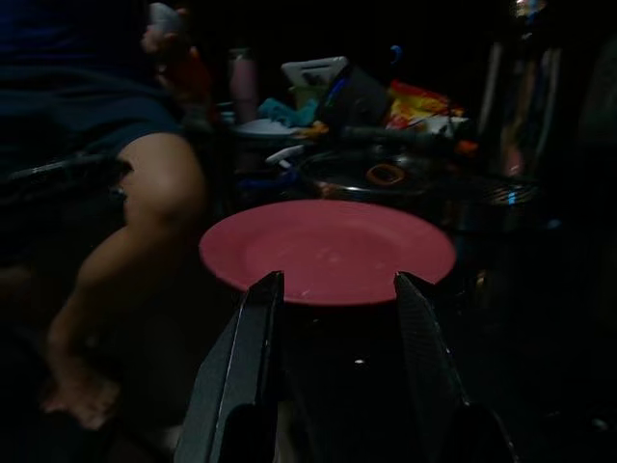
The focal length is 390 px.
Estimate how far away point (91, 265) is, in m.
0.623
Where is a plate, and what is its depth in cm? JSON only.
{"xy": [339, 251], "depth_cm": 35.3}
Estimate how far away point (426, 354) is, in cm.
8.2
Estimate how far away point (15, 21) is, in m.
0.681
